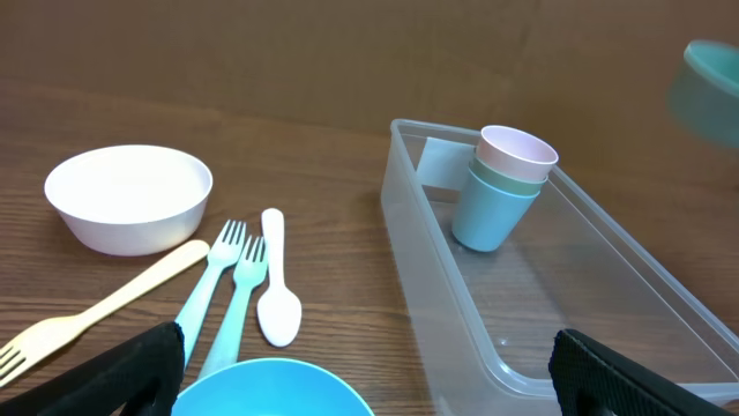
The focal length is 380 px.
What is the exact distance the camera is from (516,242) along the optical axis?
450 mm

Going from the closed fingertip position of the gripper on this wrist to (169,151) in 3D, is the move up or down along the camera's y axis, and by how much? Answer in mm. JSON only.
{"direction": "up", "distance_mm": 89}

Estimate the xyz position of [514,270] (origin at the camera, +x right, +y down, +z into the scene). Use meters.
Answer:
(0.157, 0.067, 0.408)

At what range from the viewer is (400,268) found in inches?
14.24

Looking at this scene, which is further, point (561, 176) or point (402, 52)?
point (402, 52)

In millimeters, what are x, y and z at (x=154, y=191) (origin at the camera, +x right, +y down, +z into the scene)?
(-207, -18, 356)

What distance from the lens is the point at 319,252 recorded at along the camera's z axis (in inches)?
14.32

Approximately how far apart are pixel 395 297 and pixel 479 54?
42.4 cm

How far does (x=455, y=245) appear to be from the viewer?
42.3 centimetres

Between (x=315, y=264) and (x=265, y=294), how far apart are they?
0.064 m

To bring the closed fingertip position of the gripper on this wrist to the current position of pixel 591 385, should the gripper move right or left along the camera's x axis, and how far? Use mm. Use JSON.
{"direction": "right", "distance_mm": 48}

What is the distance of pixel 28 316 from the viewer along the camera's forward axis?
0.246 metres

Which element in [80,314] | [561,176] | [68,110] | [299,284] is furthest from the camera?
[68,110]

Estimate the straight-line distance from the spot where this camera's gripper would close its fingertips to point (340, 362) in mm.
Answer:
195

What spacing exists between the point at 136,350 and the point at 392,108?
1.872 feet

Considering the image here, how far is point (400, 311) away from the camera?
32.6 cm

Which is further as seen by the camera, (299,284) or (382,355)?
(299,284)

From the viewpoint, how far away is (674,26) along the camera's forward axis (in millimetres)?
594

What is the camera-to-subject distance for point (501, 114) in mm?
644

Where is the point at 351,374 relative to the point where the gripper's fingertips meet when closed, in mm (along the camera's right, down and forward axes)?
(-13, 84, 172)

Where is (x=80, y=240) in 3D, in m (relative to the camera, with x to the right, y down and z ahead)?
(-0.229, 0.025, 0.293)

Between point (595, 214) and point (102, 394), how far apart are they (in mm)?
387

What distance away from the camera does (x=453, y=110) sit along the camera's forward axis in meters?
0.625

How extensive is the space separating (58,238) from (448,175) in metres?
0.394

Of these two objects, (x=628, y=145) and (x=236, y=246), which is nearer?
(x=236, y=246)

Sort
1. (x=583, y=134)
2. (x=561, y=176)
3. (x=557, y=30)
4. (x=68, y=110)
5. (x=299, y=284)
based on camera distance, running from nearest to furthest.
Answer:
1. (x=299, y=284)
2. (x=561, y=176)
3. (x=68, y=110)
4. (x=557, y=30)
5. (x=583, y=134)

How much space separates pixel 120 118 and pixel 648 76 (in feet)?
2.707
